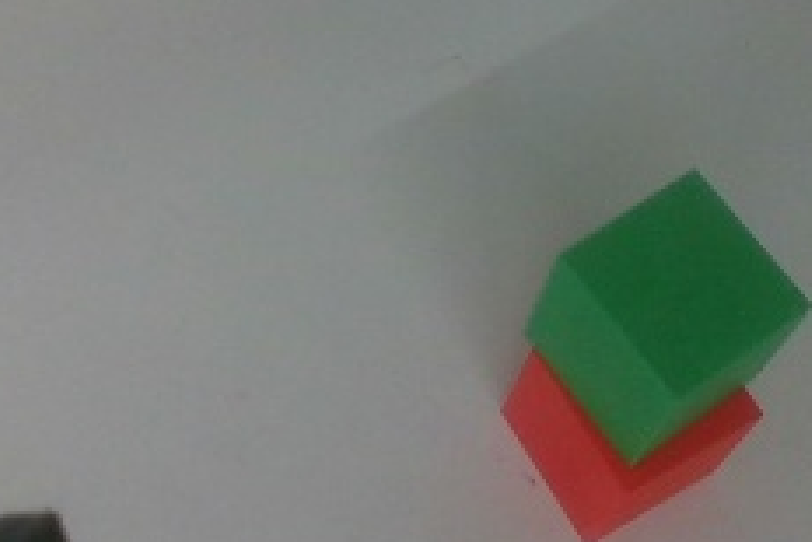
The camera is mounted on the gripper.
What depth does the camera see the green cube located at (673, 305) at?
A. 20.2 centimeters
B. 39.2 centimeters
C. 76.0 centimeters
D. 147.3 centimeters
B. 39.2 centimeters
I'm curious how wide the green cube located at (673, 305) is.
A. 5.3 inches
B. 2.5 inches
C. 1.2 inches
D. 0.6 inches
B. 2.5 inches
